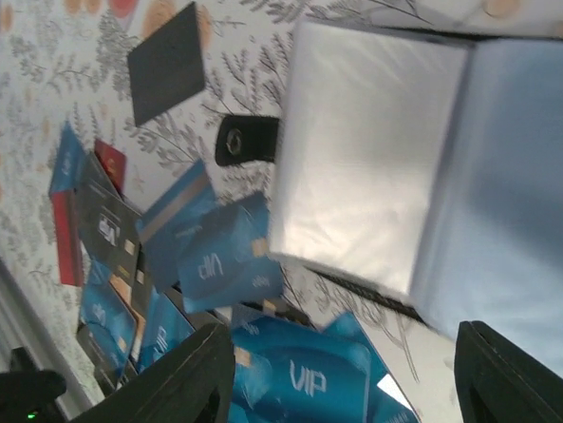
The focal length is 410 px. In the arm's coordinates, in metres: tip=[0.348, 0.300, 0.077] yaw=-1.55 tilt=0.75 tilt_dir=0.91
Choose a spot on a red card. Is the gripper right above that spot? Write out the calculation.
Red card: pixel (68, 253)
Going straight down, the gripper lands at: (444, 299)
Offset right in the image ~ -0.359 m
Offset up in the image ~ -0.013 m (as if seen from straight overhead; perspective puts the point's pixel above the landing spot)
Image right, in the arm's axes = (cos(yaw), sin(yaw)) = (cos(-1.55), sin(-1.55)) = (0.021, -1.000)
Image up, in the arm's axes = (-sin(yaw), cos(yaw)) = (1.000, 0.021)
Move = offset right * image right + offset up * image up = -0.359 * (0.021, -1.000) + (-0.013) * (1.000, 0.021) = (-0.021, 0.359) m
New position = tip + move = (0.348, 0.300) + (-0.021, 0.359) = (0.327, 0.659) m
Length of the move = sqrt((-0.021)**2 + 0.359**2) = 0.360 m
Lined up (within 0.02 m)? 0.360 >= 0.02, so no
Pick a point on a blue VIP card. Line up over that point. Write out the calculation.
Blue VIP card: pixel (228, 272)
Going straight down, the gripper lands at: (444, 299)
Offset right in the image ~ -0.129 m
Offset up in the image ~ -0.005 m (as if seen from straight overhead; perspective puts the point's pixel above the landing spot)
Image right, in the arm's axes = (cos(yaw), sin(yaw)) = (cos(-1.55), sin(-1.55)) = (0.021, -1.000)
Image up, in the arm's axes = (-sin(yaw), cos(yaw)) = (1.000, 0.021)
Move = offset right * image right + offset up * image up = -0.129 * (0.021, -1.000) + (-0.005) * (1.000, 0.021) = (-0.008, 0.129) m
New position = tip + move = (0.348, 0.300) + (-0.008, 0.129) = (0.340, 0.429) m
Length of the move = sqrt((-0.008)**2 + 0.129**2) = 0.129 m
Lined up to begin with (within 0.02 m)? 0.129 >= 0.02, so no
